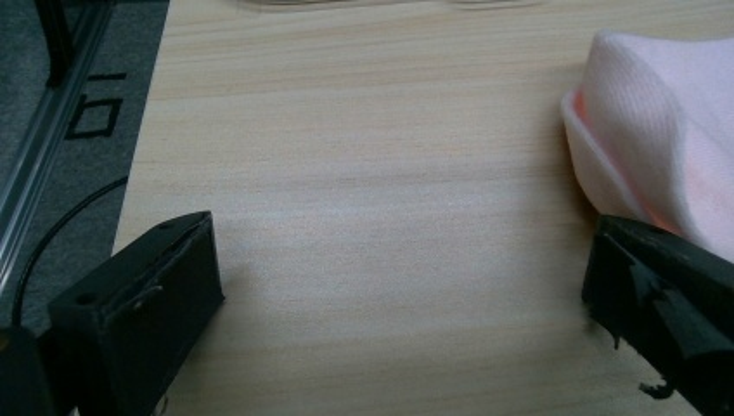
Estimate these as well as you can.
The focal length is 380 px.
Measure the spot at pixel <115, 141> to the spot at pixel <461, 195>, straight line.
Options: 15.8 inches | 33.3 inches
33.3 inches

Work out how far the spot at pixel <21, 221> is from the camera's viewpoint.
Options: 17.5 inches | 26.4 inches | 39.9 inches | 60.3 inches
26.4 inches

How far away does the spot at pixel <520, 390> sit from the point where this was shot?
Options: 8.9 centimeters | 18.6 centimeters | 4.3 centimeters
8.9 centimeters

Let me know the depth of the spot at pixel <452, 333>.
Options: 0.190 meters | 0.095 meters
0.095 meters

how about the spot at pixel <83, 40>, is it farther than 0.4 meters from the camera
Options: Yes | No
Yes

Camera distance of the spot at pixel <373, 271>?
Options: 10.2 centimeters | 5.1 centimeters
10.2 centimeters

